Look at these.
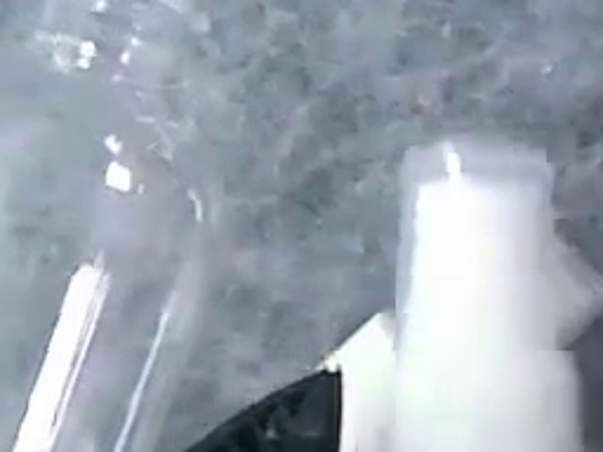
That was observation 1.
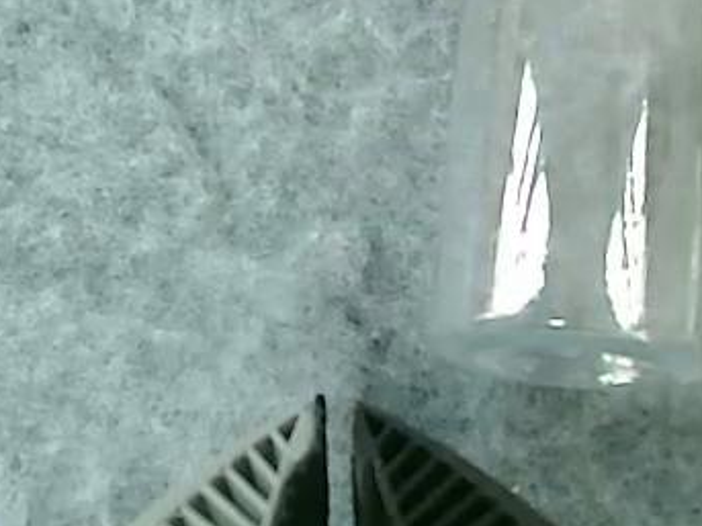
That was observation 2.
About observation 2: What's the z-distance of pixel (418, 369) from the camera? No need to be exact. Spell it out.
One hundred forty-four millimetres
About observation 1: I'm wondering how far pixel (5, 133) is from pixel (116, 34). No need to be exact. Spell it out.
Twenty millimetres
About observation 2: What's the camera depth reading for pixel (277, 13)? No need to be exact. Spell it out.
One hundred sixty-three millimetres
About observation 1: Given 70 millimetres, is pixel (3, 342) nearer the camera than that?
No
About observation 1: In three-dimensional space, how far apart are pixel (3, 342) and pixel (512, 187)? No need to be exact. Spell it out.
Eighty-three millimetres
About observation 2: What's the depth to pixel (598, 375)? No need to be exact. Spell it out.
One hundred thirty-seven millimetres
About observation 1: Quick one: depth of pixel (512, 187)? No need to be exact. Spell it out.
One hundred thirteen millimetres
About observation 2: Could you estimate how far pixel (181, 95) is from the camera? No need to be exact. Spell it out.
One hundred sixty-two millimetres
